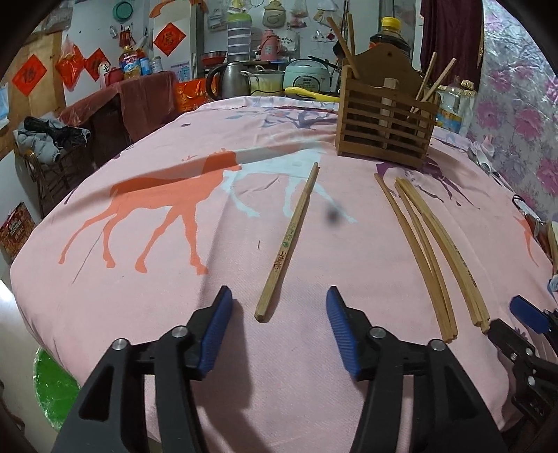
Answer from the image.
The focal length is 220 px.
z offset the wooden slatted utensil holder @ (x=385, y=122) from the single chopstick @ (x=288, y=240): 8.5 cm
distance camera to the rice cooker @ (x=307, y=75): 71.5 cm
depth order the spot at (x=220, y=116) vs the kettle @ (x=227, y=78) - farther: the kettle @ (x=227, y=78)
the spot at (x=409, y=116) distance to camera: 22.6 cm
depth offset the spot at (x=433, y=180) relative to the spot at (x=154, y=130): -121.6 cm
